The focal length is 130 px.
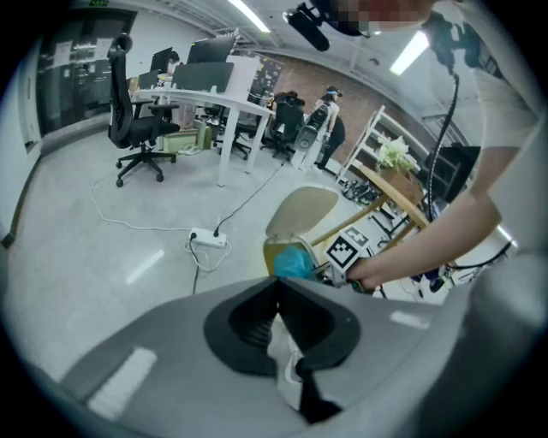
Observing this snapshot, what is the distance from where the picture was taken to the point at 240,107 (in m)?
0.746

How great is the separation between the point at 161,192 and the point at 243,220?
71.9 centimetres

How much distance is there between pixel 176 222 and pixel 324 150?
9.788ft

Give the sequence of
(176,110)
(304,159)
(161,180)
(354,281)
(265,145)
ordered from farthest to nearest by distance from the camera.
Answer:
1. (265,145)
2. (304,159)
3. (176,110)
4. (161,180)
5. (354,281)

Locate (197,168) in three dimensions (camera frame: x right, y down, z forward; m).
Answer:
(-0.842, -0.484, 1.243)

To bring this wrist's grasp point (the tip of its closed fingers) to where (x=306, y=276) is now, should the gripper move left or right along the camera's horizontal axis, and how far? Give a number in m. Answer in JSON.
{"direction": "right", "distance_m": 0.083}

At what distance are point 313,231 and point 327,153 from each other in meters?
2.222

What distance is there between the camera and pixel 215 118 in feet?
6.319

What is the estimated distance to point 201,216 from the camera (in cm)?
84.5

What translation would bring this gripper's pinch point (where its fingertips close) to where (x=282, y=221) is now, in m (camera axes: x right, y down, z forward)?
(0.013, -0.031, 0.264)

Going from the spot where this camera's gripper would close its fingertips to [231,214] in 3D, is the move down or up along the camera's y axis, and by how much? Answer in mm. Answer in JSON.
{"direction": "up", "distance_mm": 46}

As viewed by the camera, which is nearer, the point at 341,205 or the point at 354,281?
the point at 354,281

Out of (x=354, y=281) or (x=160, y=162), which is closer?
(x=354, y=281)

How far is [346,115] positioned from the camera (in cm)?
253.7

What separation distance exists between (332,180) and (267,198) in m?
2.242

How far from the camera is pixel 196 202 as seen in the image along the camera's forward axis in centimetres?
92.2

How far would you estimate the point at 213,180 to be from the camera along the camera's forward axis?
1.196m

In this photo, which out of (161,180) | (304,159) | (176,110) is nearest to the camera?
(161,180)

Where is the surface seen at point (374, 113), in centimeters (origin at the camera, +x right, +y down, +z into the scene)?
(246.7, -248.2, 222.5)

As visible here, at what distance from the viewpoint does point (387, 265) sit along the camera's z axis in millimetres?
199

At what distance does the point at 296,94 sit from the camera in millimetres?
2097

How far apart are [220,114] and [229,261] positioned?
1919 mm

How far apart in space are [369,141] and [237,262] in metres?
3.728

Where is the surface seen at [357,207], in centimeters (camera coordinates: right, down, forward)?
(157.5, -11.2, 222.2)

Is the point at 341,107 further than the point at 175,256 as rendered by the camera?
Yes

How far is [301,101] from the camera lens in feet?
6.068

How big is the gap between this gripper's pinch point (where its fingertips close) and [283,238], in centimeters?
34.9
